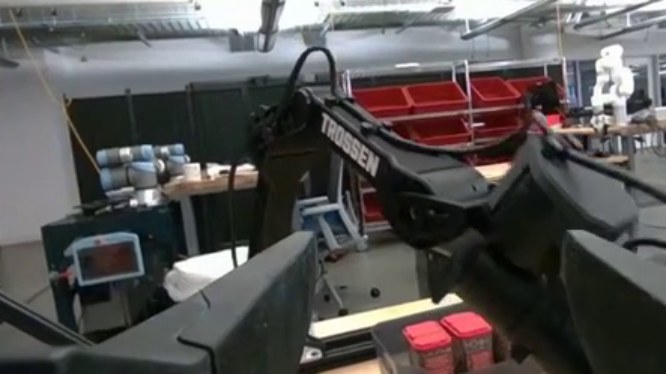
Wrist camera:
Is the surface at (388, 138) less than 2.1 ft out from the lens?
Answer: Yes
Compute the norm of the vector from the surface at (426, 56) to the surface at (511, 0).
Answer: The real-world distance between the surface at (426, 56) and the surface at (511, 0) is approximately 3.7 ft.
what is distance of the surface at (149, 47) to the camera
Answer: The z-distance from the camera to the surface at (149, 47) is 17.4 ft.
